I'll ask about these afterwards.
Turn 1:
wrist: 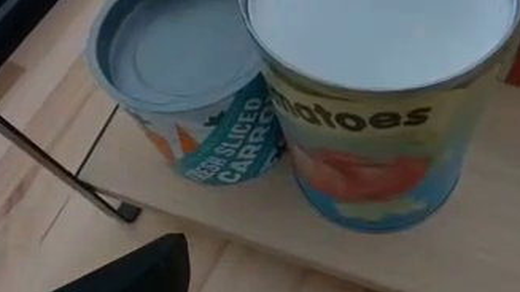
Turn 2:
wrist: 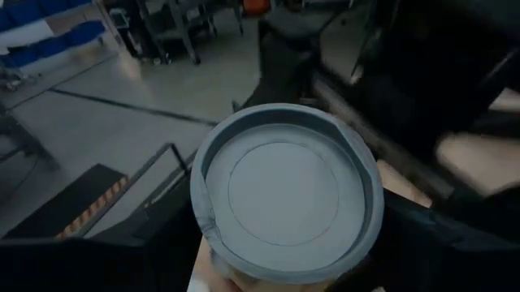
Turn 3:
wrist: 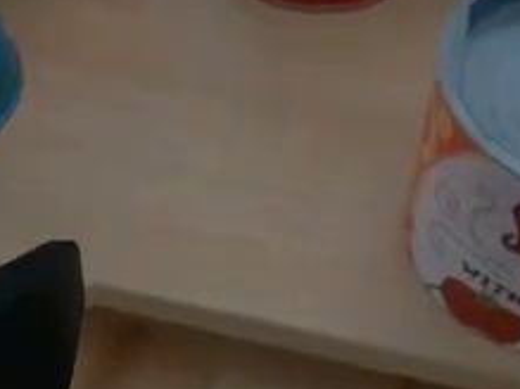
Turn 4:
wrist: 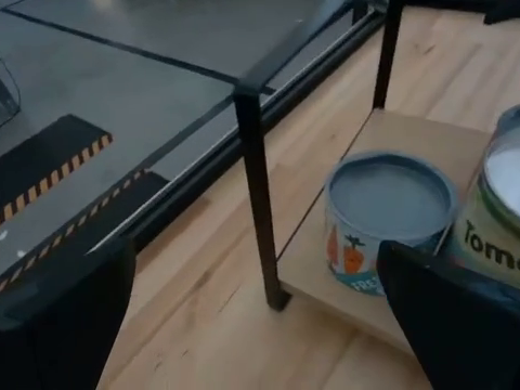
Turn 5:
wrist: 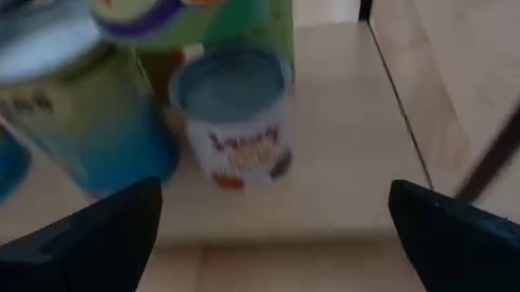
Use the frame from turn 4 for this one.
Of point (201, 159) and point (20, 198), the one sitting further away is point (20, 198).
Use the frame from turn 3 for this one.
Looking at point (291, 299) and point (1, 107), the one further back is point (1, 107).
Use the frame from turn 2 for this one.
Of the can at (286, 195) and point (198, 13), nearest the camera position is the can at (286, 195).
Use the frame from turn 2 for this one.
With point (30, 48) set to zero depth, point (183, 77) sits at -0.656 metres.
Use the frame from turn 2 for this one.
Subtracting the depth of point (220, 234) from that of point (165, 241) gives -0.022 metres.
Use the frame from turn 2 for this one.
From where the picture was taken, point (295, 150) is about 0.104 metres away.
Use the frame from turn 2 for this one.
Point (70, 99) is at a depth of 3.575 metres.
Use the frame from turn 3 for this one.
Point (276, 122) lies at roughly 0.215 metres from the camera.
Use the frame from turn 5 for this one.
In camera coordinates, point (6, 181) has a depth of 0.210 metres.
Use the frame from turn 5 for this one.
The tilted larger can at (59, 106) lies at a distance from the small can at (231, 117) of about 0.075 metres.
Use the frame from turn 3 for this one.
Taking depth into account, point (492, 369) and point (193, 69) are 0.118 metres apart.
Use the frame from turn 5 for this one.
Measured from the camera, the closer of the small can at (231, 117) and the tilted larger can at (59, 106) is the tilted larger can.
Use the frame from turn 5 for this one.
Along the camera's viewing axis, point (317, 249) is 0.215 metres out.
